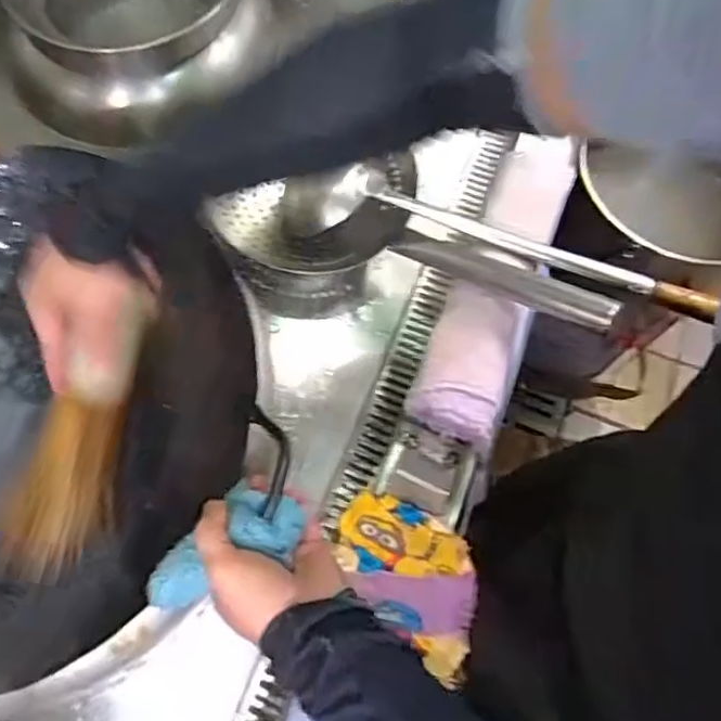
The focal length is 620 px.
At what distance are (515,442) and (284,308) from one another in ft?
2.939

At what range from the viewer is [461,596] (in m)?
0.591

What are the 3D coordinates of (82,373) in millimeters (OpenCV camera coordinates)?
(-202, 7, 440)

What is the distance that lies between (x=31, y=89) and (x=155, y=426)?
0.558 metres

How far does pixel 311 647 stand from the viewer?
398 mm

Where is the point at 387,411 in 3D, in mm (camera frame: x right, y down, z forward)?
(25, 49, 731)

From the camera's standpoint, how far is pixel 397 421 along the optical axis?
0.729 metres

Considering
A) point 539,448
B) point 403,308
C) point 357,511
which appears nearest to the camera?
point 357,511

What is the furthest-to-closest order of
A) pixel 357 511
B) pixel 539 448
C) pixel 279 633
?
pixel 539 448, pixel 357 511, pixel 279 633

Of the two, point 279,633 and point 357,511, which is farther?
point 357,511

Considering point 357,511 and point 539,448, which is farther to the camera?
point 539,448

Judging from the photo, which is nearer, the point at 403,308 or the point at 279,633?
the point at 279,633

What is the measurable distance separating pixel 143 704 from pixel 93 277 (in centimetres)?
43.1

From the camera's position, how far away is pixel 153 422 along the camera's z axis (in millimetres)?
538

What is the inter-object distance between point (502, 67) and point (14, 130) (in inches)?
34.27

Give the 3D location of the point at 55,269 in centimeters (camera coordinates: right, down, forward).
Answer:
(-20.2, -6.1, 38.8)

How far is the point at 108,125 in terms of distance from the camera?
0.787m

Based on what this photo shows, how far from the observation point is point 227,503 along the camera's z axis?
46.1cm

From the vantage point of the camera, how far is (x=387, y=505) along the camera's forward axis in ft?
2.010

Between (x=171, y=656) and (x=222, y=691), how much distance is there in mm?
57

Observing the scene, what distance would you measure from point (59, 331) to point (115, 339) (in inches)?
1.52

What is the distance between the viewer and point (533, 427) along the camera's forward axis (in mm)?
1508

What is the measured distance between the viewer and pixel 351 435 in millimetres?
721
